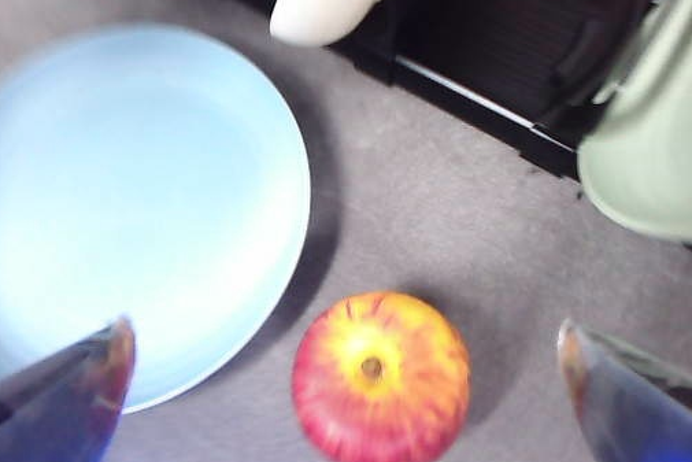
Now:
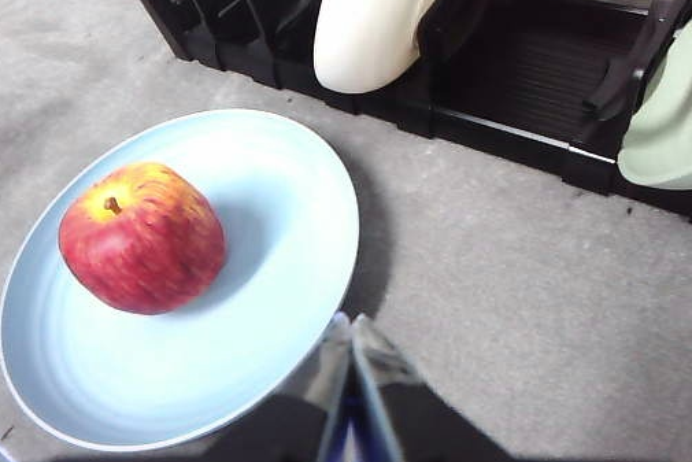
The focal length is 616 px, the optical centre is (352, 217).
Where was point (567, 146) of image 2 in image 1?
[529, 125]
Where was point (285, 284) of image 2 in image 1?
[230, 243]
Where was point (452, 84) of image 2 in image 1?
[418, 27]
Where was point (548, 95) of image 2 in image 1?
[517, 50]
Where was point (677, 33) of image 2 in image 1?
[661, 0]
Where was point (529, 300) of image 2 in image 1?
[472, 282]
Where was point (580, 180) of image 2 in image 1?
[537, 158]
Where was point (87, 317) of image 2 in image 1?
[15, 260]
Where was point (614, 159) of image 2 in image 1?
[574, 149]
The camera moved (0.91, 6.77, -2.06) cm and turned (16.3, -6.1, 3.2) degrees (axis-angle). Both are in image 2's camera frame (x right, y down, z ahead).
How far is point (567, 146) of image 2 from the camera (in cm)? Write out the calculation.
Same point in image 1: (529, 125)
Lens distortion: small
With the camera's turn undone = (529, 125) rotated by (-16.3, 6.1, -3.2) degrees = (601, 289)
Parallax in y = 289 - 146 = 143 px
Pixels from centre = 289 - 217 = 72 px
Depth = (focal length · move down - pixels from centre · move ahead) / parallax = (616 · 6.77 - 72 · (-2.06)) / 143 = (4170.32 - (-148.32)) / 143 = 4318.64 / 143 = 30.2 cm
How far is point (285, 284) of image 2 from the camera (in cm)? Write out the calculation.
Same point in image 1: (230, 243)
Lens distortion: small
With the camera's turn undone = (230, 243) rotated by (-16.3, 6.1, -3.2) degrees = (299, 429)
Parallax in y = 429 - 284 = 145 px
Pixels from centre = 429 - 217 = 212 px
Depth = (focal length · move down - pixels from centre · move ahead) / parallax = (616 · 6.77 - 212 · (-2.06)) / 145 = (4170.32 - (-436.72)) / 145 = 4607.04 / 145 = 31.8 cm
